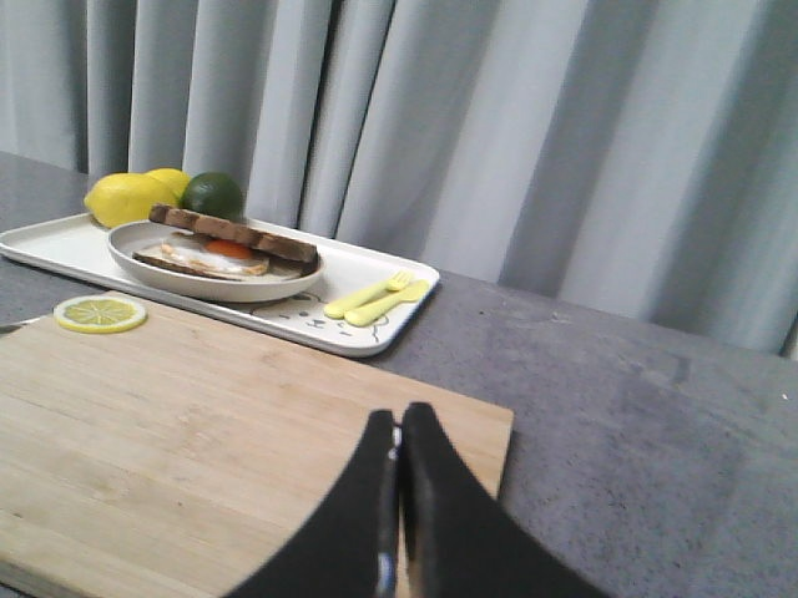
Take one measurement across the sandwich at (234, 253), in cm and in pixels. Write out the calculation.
Physical size ≈ 14.2 cm
Edge pixels: (165, 236), (312, 272)
Size in the image = √((312 − 165)² + (272 − 236)²) = 151 px
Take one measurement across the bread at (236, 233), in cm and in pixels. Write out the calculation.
Physical size ≈ 15.5 cm
Edge pixels: (150, 209), (317, 256)
Size in the image = √((317 − 150)² + (256 − 209)²) = 173 px
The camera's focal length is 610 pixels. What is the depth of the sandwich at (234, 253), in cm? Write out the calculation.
Distance from the camera = focal length × physical size / size in the image = 610 × 14.2 / 151 = 57.4 cm
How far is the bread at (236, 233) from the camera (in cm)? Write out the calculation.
Distance from the camera = focal length × physical size / size in the image = 610 × 15.5 / 173 = 54.7 cm
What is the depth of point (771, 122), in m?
0.671
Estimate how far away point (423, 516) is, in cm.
7.9
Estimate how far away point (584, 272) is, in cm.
75.5
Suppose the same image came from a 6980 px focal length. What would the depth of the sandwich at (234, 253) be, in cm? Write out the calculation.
Distance from the camera = focal length × physical size / size in the image = 6980 × 14.2 / 151 = 656.4 cm
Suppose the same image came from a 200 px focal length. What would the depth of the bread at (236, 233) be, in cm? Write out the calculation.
Distance from the camera = focal length × physical size / size in the image = 200 × 15.5 / 173 = 17.9 cm
